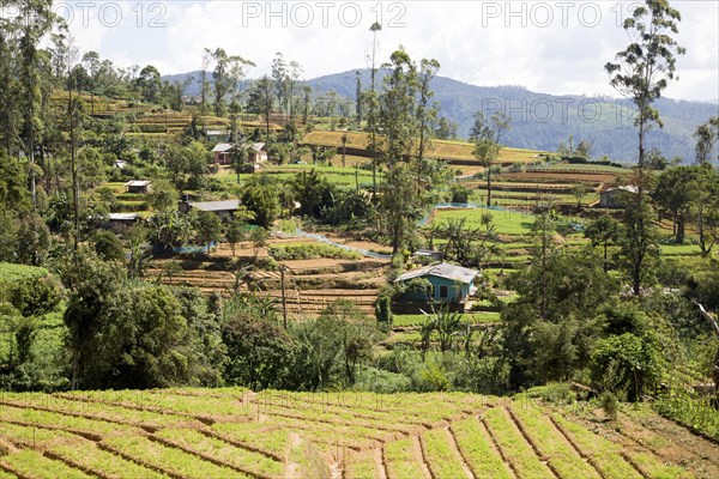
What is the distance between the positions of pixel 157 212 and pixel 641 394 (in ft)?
113

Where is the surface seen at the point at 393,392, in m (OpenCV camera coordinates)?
(1.09, 4.87, 24.11)

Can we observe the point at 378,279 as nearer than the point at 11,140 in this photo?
Yes

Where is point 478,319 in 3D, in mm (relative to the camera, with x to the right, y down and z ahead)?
(5889, 3936, 37344)

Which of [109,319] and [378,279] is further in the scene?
[378,279]

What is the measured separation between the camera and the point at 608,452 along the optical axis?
1648 cm

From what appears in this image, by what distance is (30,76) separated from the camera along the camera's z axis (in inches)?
1624

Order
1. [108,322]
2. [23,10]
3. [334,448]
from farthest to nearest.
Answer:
[23,10], [108,322], [334,448]

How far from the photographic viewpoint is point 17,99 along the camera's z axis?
150ft

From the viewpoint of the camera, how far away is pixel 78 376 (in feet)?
70.5

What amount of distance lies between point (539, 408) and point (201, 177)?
45.1 m

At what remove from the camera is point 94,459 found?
15148mm

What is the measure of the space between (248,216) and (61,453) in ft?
114

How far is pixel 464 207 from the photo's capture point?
209ft

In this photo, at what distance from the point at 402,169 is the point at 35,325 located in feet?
100

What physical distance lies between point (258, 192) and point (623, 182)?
23.6 metres

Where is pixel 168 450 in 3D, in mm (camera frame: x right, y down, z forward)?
(-3968, 4391, 15695)

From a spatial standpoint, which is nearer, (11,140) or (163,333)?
(163,333)

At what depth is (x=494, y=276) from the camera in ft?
143

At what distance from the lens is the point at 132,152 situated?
69.1m

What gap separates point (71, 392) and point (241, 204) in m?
32.9

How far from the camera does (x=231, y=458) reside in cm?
1541

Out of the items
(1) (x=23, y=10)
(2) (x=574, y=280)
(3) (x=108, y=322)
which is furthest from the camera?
(1) (x=23, y=10)
